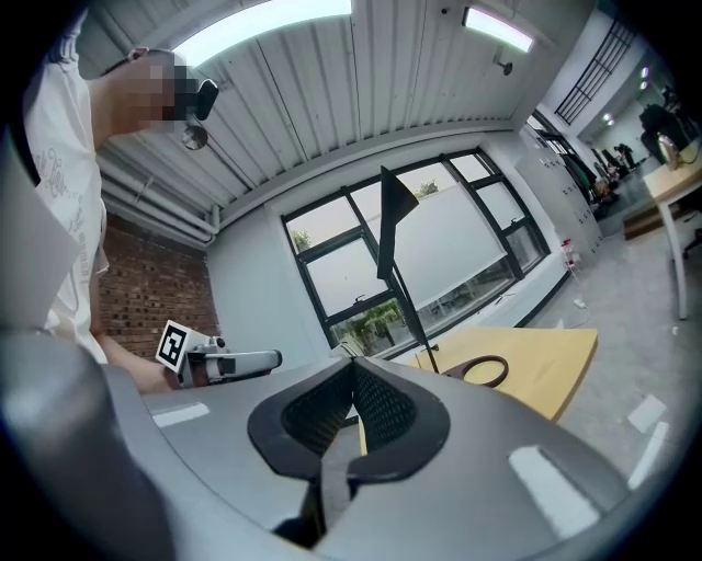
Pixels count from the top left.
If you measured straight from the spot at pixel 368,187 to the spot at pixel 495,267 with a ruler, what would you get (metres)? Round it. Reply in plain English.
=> roughly 2.1 m
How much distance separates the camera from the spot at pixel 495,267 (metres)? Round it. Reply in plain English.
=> Looks like 1.9 m.
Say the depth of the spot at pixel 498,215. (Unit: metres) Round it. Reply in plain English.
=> The depth is 1.9 m.
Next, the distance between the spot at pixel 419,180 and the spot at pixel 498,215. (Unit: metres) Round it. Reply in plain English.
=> Straight line: 1.3 m.
